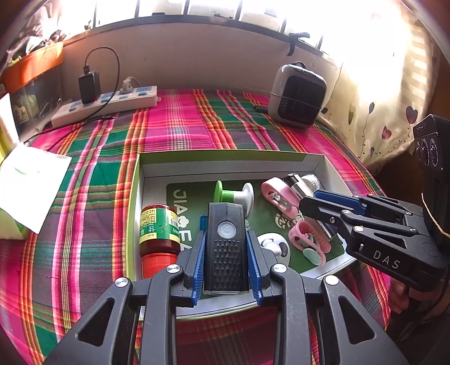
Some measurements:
Suppose the photo is turned upside down. Does the power strip end up nearer the top than the black light?
Answer:
no
Which way, leftward or rightward in the camera's view, must the black light be slid to knock into the power strip?
Answer:
leftward
Wiping the photo from its left edge toward its right edge, which gets reached sooner, the red-capped jar or the pink clip?
Answer:
the red-capped jar
Is it false that the power strip sits right of the photo's centre?
Answer:
yes
In a NumPy image array indexed as img[row, col] with row 0 at the top, is the row index of the pink clip larger than that of the power strip?
Answer:
yes
